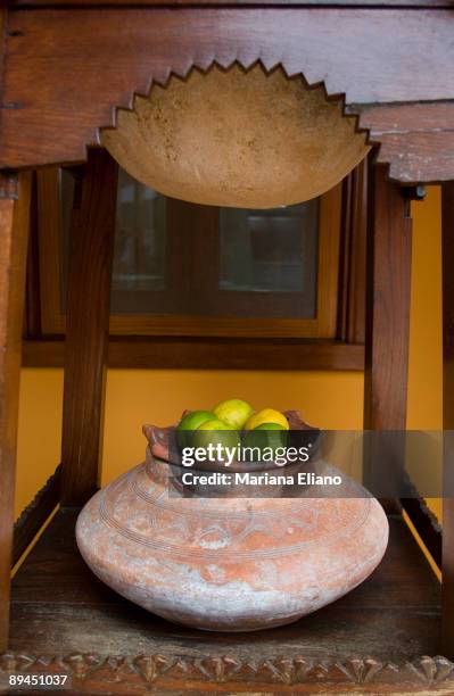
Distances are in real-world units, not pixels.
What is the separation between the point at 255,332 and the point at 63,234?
56 centimetres

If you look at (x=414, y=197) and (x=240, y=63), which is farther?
(x=414, y=197)

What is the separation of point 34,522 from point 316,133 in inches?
30.3

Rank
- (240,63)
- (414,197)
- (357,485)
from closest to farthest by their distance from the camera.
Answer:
(240,63) → (357,485) → (414,197)

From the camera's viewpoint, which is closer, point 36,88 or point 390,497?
point 36,88

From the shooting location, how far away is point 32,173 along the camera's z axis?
771 mm

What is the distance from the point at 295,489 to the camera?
93 cm

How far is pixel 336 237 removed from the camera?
1.76m

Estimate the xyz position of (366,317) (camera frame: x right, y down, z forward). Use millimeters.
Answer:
(267, -58, 1311)

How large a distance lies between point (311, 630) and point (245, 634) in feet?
0.29

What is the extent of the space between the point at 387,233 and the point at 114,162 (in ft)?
1.67

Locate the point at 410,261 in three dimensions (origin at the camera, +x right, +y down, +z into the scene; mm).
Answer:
(338, -160, 1266)

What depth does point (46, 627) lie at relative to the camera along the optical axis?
35.2 inches

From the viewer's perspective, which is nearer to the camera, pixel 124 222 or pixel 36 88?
pixel 36 88

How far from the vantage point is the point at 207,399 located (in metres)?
1.78

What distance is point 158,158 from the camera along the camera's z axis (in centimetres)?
86

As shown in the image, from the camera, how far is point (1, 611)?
0.79 meters

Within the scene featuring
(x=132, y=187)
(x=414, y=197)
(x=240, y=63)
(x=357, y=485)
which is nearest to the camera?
(x=240, y=63)

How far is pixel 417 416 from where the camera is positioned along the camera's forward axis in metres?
1.83

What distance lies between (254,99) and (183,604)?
0.60 meters

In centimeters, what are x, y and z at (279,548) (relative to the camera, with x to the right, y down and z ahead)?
(6, 25, 84)

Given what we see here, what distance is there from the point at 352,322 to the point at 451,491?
3.19ft

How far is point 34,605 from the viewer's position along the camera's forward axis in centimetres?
95
